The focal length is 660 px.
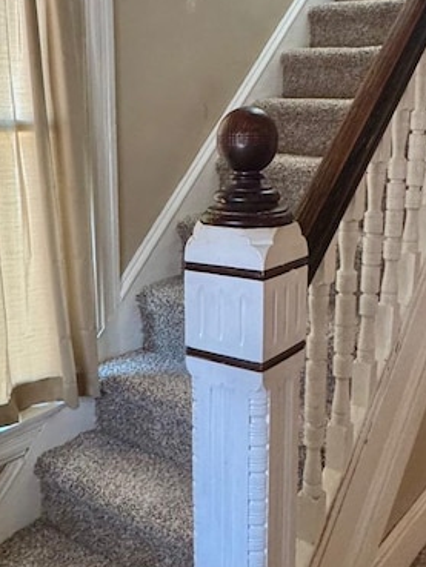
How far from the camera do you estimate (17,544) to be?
1783 mm

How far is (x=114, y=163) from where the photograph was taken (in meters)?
1.98

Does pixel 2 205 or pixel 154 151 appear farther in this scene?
pixel 154 151

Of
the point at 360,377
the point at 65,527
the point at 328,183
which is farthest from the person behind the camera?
the point at 65,527

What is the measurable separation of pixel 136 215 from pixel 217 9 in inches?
32.3

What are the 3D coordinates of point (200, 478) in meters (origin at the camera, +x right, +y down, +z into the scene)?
(-0.02, 0.31, 1.08)

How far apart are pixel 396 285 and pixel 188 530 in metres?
0.75

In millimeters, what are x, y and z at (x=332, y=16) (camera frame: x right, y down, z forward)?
(491, -1097, 2662)

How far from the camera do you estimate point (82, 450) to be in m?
1.89

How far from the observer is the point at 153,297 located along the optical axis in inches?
83.6

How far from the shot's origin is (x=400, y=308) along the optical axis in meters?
1.56

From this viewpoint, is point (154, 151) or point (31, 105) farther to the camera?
point (154, 151)

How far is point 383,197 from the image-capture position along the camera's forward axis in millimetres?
1484

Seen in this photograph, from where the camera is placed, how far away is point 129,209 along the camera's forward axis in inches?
82.5

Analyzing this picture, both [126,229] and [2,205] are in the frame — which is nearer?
[2,205]

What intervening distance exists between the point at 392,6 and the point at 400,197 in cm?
142

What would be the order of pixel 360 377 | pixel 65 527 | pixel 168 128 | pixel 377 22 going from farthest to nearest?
pixel 377 22 > pixel 168 128 > pixel 65 527 > pixel 360 377

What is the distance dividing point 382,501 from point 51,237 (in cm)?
105

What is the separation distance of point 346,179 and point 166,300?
101 centimetres

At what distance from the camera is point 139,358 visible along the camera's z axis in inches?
82.8

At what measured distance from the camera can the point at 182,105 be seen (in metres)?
2.22

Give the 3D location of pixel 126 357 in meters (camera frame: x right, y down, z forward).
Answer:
(-0.28, 0.23, 2.12)

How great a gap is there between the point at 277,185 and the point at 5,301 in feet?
3.14
